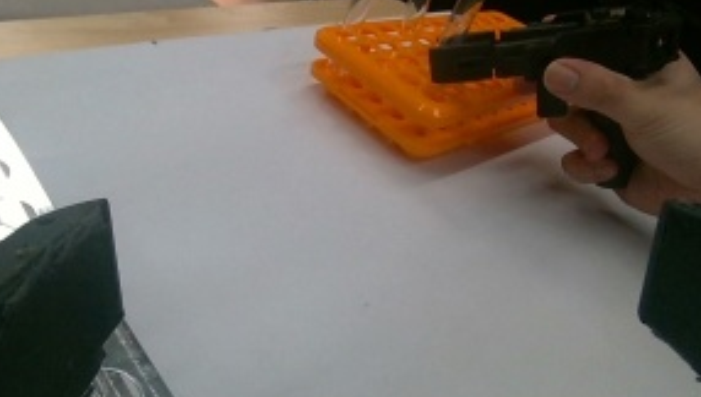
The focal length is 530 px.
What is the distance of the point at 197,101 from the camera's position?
36.6 centimetres

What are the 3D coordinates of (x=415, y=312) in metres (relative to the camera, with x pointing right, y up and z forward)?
(0.032, -0.057, 0.267)

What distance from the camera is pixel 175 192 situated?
288mm

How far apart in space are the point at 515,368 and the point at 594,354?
0.167ft

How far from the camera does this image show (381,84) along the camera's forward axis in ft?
1.18

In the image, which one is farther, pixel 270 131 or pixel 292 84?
pixel 292 84

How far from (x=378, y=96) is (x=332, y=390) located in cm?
22.7

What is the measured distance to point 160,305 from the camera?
229 millimetres

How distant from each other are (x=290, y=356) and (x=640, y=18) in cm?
25.8

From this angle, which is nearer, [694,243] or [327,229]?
[694,243]

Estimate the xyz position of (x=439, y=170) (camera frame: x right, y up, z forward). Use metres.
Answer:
(0.062, 0.020, 0.377)

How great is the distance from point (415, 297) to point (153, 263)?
131 mm

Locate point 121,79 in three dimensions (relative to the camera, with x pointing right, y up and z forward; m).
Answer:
(-0.160, 0.083, 0.363)

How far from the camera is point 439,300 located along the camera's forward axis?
0.28 meters

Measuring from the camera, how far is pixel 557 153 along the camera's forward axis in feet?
1.45

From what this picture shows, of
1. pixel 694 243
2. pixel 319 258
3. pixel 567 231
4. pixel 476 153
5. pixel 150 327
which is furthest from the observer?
pixel 476 153

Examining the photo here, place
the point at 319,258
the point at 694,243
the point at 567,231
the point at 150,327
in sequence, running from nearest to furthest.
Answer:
the point at 694,243 → the point at 150,327 → the point at 319,258 → the point at 567,231

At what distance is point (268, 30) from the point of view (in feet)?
1.61

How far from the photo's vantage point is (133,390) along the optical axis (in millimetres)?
124

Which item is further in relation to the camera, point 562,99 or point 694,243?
point 562,99

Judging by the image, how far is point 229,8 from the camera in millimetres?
561

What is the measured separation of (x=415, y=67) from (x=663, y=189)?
0.18 meters

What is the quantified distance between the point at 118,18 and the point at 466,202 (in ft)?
1.18
